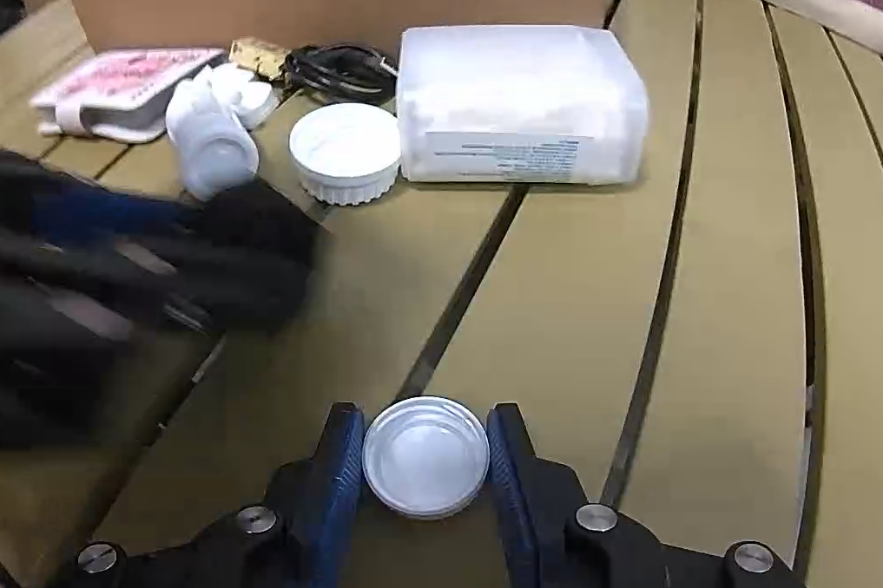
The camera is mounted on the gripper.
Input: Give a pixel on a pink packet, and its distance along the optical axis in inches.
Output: x=122, y=83, 8.8 inches
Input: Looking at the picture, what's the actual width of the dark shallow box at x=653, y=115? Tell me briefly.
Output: This image doesn't seem to have a dark shallow box in it.
